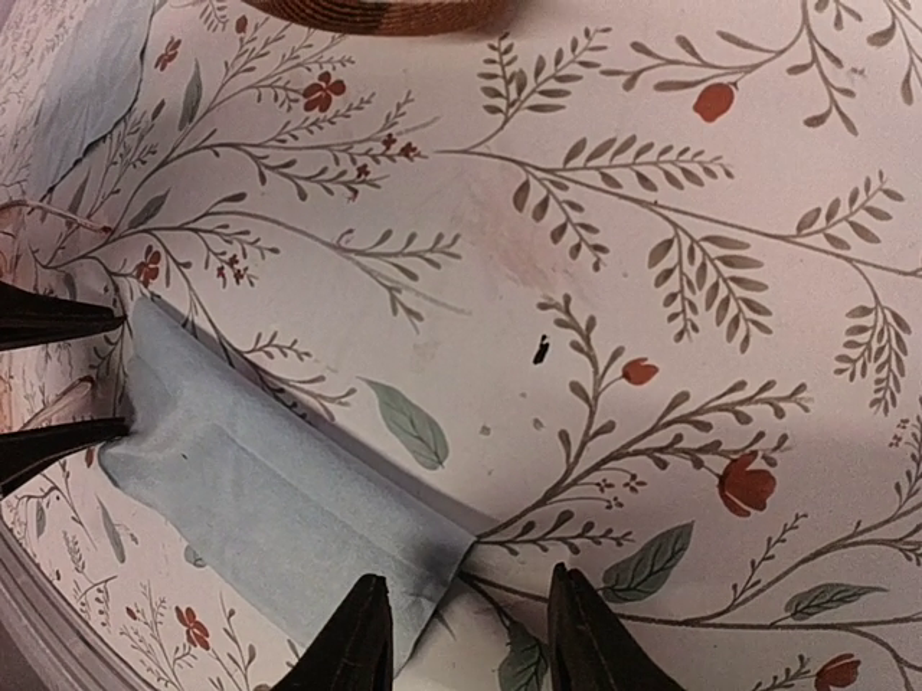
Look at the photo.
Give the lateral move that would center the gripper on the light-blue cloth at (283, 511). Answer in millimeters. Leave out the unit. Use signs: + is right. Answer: -49
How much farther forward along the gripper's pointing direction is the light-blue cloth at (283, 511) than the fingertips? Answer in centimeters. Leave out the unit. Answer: 2.7
